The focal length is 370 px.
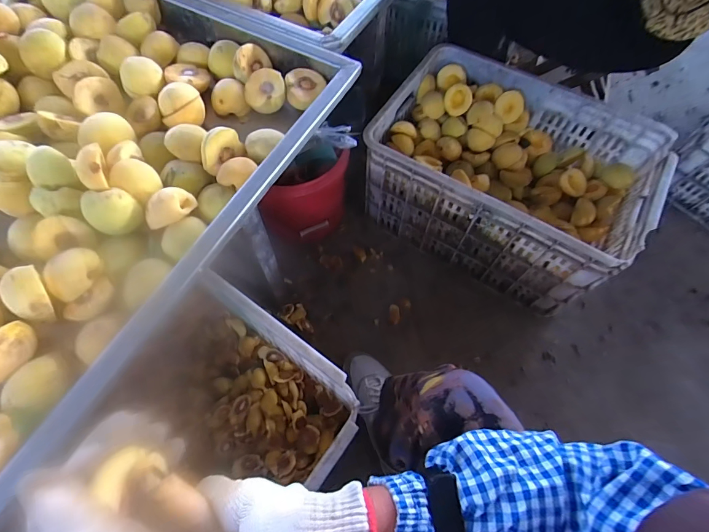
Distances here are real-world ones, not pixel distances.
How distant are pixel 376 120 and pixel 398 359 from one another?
1.638 feet

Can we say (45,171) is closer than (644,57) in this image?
Yes

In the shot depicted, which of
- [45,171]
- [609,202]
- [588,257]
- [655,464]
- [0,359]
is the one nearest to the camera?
[655,464]

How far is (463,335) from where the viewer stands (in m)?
0.822

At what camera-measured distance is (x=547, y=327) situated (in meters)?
0.835

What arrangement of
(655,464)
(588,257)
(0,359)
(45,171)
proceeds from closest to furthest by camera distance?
(655,464), (0,359), (45,171), (588,257)

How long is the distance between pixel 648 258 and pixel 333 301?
783 mm

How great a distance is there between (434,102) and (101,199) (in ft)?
2.244

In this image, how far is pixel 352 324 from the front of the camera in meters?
0.837

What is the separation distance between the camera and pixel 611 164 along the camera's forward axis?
0.840 metres

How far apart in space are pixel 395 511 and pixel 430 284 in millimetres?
622

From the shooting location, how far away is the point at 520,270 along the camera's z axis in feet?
2.535

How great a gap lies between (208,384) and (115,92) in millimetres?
493

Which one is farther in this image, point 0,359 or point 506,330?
point 506,330

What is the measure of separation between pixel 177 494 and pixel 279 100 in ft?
1.569

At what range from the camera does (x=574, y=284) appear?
713 mm

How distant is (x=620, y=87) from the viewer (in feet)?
3.708

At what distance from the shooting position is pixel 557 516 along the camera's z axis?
0.836 feet

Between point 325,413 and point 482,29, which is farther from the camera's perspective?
point 482,29

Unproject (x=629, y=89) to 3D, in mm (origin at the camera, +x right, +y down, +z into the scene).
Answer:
(842, -539, 1123)

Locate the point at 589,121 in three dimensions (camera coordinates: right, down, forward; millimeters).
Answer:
(501, -308, 781)

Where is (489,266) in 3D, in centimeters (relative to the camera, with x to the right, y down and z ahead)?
(30.2, 0.1, 82.1)

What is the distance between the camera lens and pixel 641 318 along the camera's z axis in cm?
88.0
